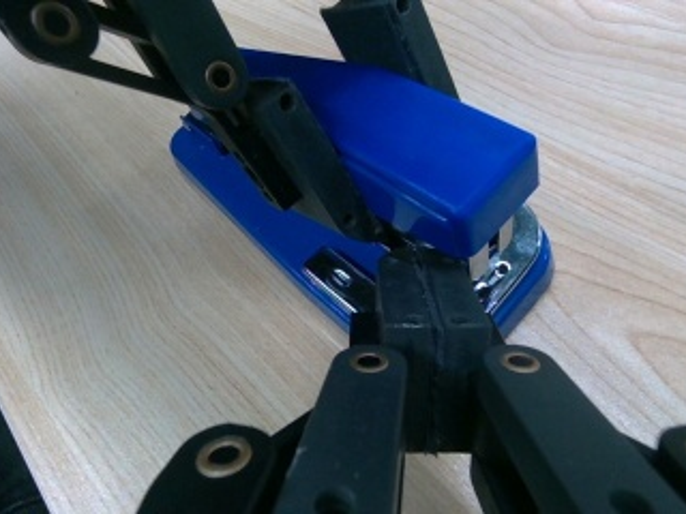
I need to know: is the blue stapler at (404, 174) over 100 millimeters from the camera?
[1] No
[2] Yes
1
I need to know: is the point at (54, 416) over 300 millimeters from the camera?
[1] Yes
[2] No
2
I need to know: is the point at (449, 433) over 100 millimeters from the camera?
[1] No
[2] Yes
1
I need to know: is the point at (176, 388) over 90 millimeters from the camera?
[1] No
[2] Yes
2
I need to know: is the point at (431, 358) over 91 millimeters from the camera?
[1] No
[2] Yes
1
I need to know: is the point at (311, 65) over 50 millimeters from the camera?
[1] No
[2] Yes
2
